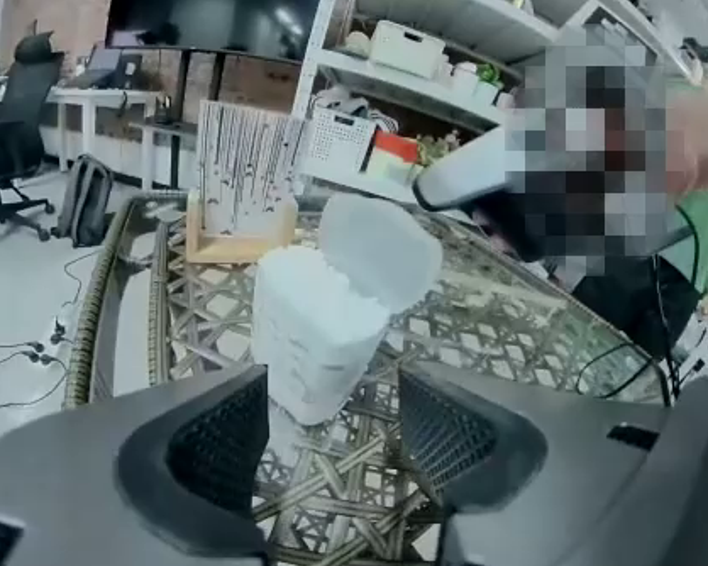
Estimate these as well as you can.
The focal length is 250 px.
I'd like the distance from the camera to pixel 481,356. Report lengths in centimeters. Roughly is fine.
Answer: 26
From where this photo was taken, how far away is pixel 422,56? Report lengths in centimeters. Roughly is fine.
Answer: 66
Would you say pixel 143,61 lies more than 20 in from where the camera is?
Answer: yes
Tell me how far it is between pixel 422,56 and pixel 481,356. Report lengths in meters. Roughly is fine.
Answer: 0.95
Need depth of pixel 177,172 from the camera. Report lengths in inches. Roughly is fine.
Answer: 49
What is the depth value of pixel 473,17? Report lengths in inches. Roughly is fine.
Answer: 26
